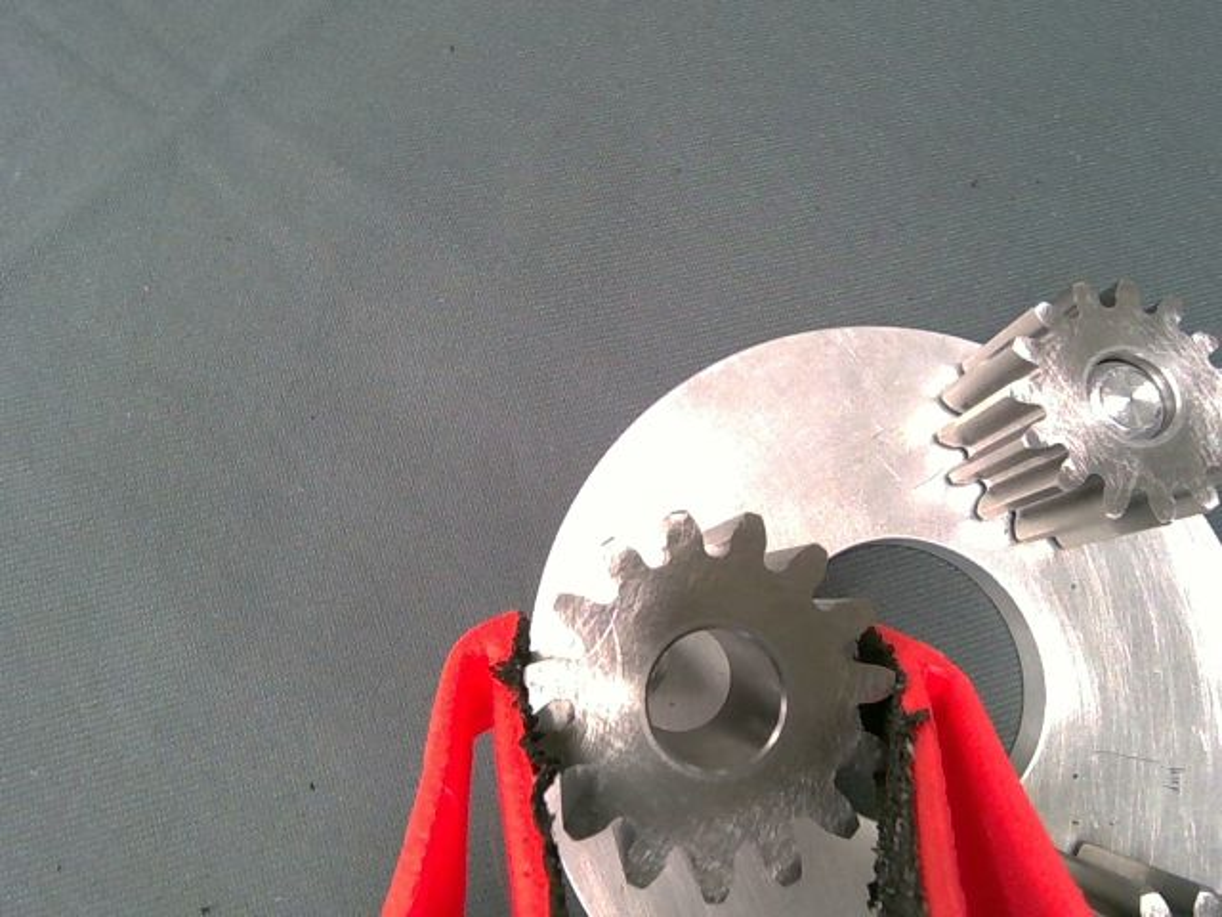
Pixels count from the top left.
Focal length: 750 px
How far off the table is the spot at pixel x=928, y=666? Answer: Its height is 5.7 cm.
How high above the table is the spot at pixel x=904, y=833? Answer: Its height is 6.6 cm.
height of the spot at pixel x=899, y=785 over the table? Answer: Its height is 6.4 cm.
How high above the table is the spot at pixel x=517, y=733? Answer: Its height is 5.9 cm.
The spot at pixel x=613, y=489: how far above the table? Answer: It's 1.8 cm up.
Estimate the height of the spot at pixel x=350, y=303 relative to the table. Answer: It's 0.0 cm up.
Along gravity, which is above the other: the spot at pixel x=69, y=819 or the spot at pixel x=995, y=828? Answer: It's the spot at pixel x=995, y=828.
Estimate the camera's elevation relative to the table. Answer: The camera is at 14.1 cm.
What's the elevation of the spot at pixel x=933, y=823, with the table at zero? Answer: It's 6.8 cm up.
